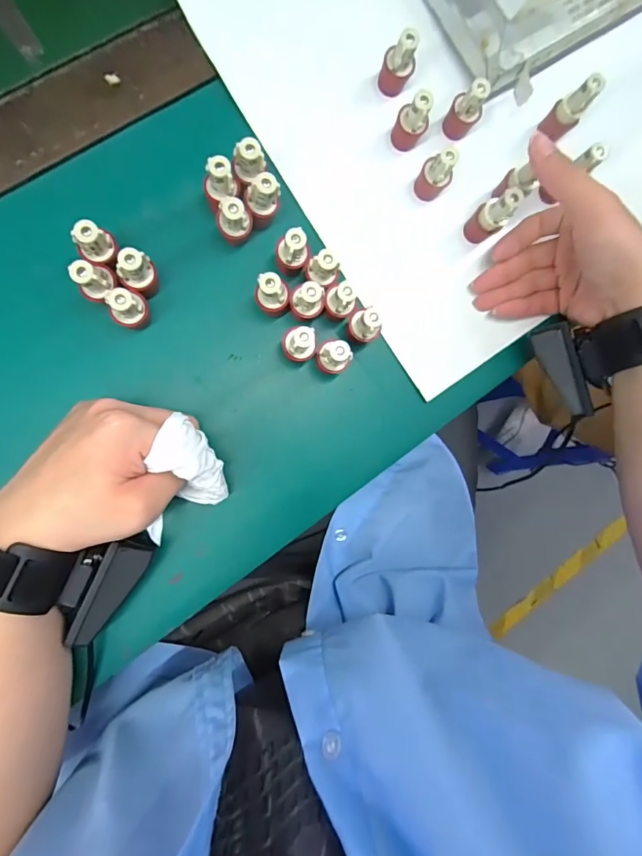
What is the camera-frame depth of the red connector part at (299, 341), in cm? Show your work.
Edges: (300, 325), (300, 363)
Real size across the line of sight ≈ 2.6 cm
Size in pixels = 363 − 325 = 38 px
Focal length ≈ 440 px
Distance from the camera = focal length × real size / size in pixels = 440 × 2.6 / 38 = 30.1 cm
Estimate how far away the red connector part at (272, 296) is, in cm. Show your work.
Edges: (272, 271), (272, 316)
Real size across the line of sight ≈ 3.1 cm
Size in pixels = 316 − 271 = 45 px
Distance from the camera = focal length × real size / size in pixels = 440 × 3.1 / 45 = 30.3 cm
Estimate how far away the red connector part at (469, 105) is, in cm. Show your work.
Edges: (489, 82), (444, 134)
Real size across the line of sight ≈ 5.2 cm
Size in pixels = √((489 − 444)² + (134 − 82)²) = 69 px
Distance from the camera = focal length × real size / size in pixels = 440 × 5.2 / 69 = 33.2 cm
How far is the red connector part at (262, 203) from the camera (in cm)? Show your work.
Edges: (262, 172), (262, 229)
Real size across the line of sight ≈ 3.9 cm
Size in pixels = 229 − 172 = 57 px
Distance from the camera = focal length × real size / size in pixels = 440 × 3.9 / 57 = 30.1 cm
